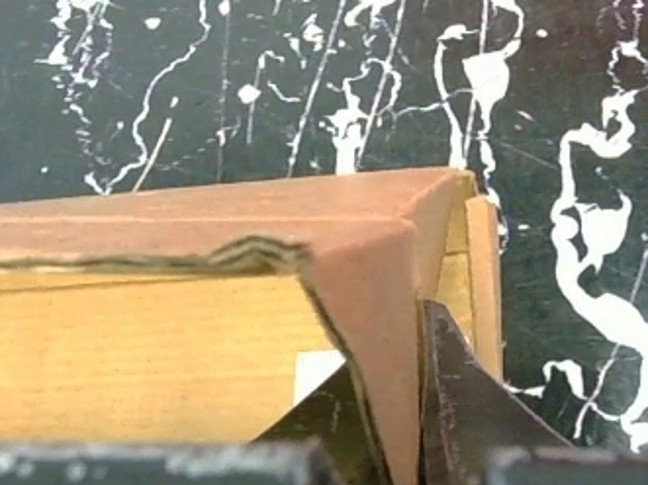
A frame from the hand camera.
Question: Could you work out the distance between the spot at pixel 163,126 and the spot at pixel 402,79? Give it in millimetres. Number only.
Answer: 83

Question: Could you work out the distance between the spot at pixel 417,118 and the spot at pixel 294,175? Give it in millimetres. Number only.
Answer: 44

Question: Could you work out the distance between the spot at pixel 271,81 and the spot at pixel 425,133? Give it in millimetres. Number only.
Answer: 57

Question: camera to the spot at pixel 425,133 distance pls
Give it in millimetres. Number only.
Answer: 241

Question: Depth to the spot at pixel 417,118, please. Give it in millimetres. Number only.
Answer: 243

